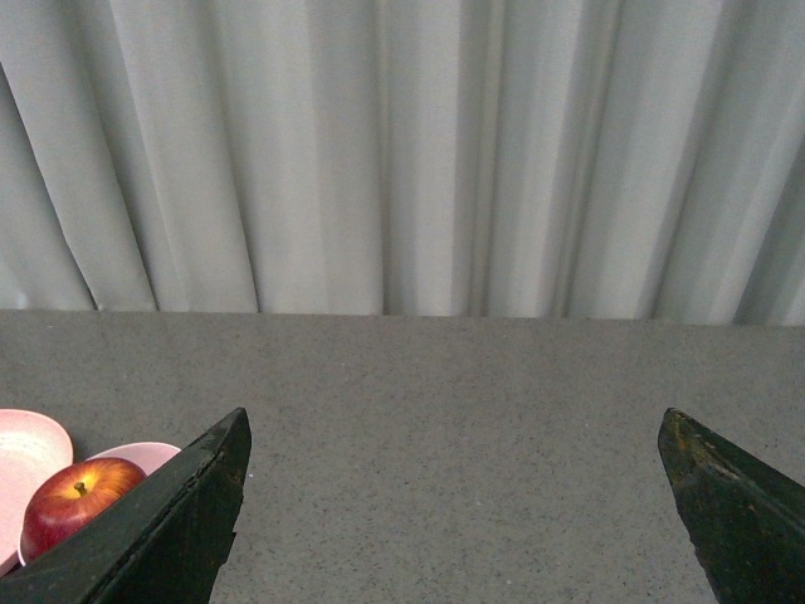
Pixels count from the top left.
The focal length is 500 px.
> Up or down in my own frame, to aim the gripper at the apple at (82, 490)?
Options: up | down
down
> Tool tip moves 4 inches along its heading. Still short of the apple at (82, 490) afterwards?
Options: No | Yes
Yes
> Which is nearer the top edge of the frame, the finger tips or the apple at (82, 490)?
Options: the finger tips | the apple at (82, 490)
the finger tips
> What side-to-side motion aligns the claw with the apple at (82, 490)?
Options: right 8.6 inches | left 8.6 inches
left 8.6 inches
